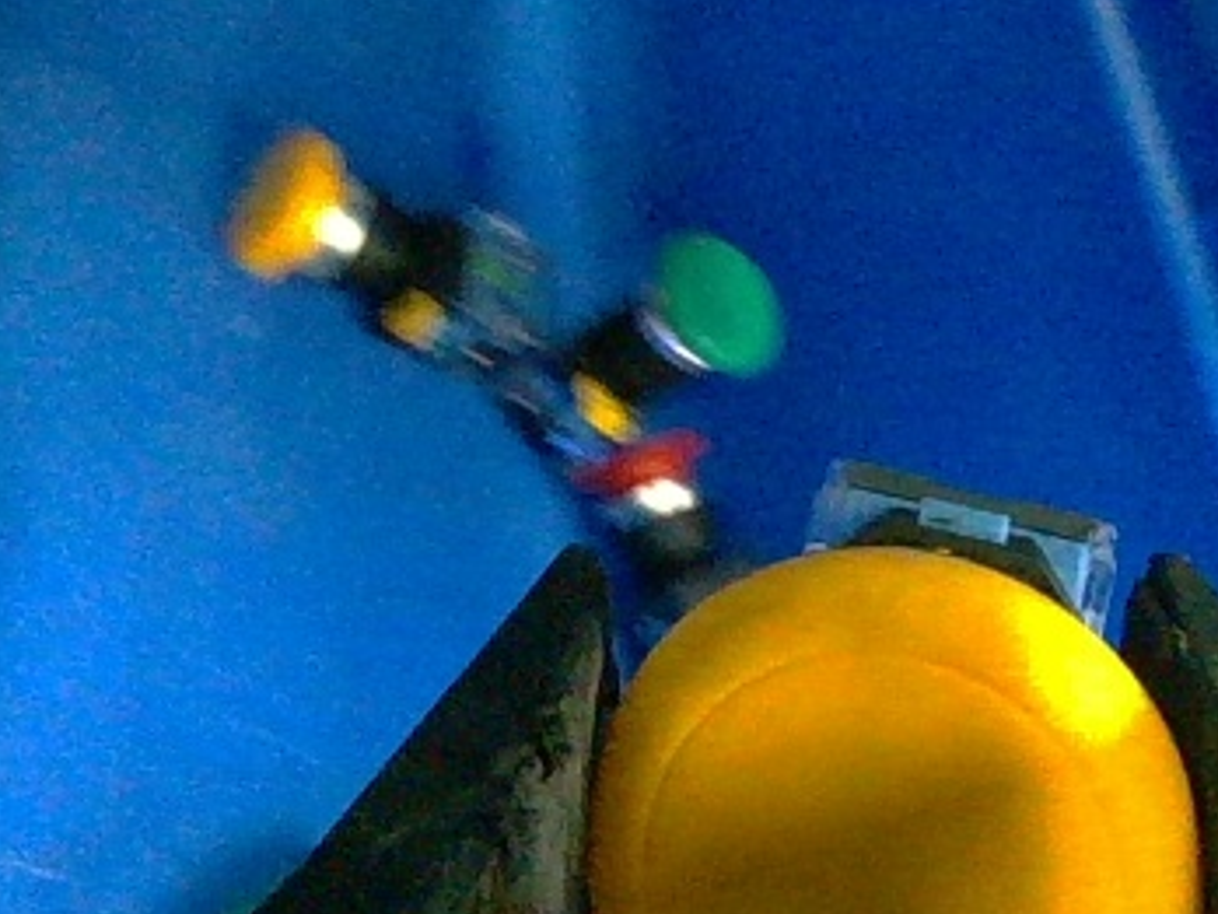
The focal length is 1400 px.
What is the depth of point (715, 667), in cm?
8.0
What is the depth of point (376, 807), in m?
0.07
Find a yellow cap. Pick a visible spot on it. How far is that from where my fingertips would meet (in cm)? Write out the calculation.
Where the fingertips would meet: pixel (859, 588), depth ≈ 10.2 cm
Yellow cap: pixel (901, 859), depth ≈ 7.7 cm
Ahead = object depth − fingertip depth = 7.7 − 10.2 = -2.5 cm
Right of the fingertips ≈ 0.0 cm
Down from the fingertips ≈ 1.0 cm
Distance = √(ahead² + right² + down²) = √((-2.5)² + 0.0² + 1.0²) = 2.7 cm
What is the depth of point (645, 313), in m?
0.34
